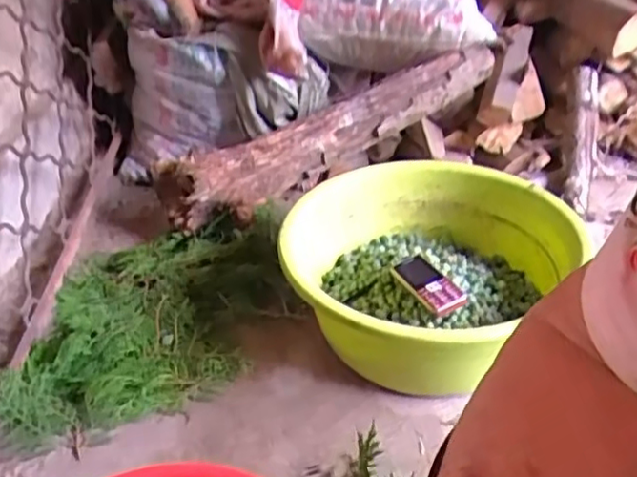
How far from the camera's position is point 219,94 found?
4.344 feet

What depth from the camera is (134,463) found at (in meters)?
0.86

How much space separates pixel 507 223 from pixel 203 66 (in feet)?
2.33

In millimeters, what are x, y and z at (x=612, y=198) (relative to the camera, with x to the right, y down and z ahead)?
(603, -81, 1319)

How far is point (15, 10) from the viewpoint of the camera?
1023 millimetres

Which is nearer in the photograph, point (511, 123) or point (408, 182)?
point (408, 182)

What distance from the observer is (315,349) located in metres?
1.03

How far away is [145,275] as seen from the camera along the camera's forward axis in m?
1.13

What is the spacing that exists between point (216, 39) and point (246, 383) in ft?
2.35

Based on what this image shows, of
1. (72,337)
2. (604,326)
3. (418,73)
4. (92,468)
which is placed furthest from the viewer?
(418,73)

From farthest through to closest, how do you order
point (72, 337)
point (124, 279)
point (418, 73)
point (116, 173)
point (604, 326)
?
point (116, 173) → point (418, 73) → point (124, 279) → point (72, 337) → point (604, 326)

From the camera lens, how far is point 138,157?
4.620ft

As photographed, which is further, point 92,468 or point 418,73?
point 418,73

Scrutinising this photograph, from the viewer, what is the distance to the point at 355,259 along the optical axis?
112.4 centimetres

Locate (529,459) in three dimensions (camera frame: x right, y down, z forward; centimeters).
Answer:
(8.4, 8.7, 25.4)

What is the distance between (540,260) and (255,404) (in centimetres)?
50.5

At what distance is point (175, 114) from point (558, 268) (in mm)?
897

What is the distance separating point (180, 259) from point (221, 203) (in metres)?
0.13

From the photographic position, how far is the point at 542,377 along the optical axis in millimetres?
288

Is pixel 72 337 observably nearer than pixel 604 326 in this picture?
No

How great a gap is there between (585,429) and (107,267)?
1080mm

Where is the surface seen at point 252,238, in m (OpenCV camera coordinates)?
(-0.124, -0.001, 1.204)

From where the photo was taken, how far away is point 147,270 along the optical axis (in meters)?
1.14
